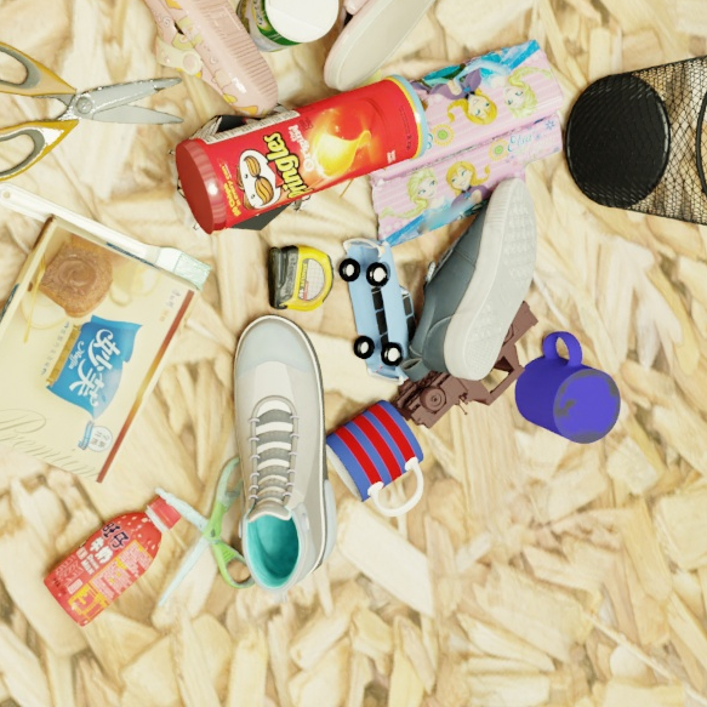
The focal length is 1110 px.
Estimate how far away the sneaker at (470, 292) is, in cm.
112.2
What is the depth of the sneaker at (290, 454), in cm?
103.0
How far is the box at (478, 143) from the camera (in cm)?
113.0
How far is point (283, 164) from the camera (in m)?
0.953
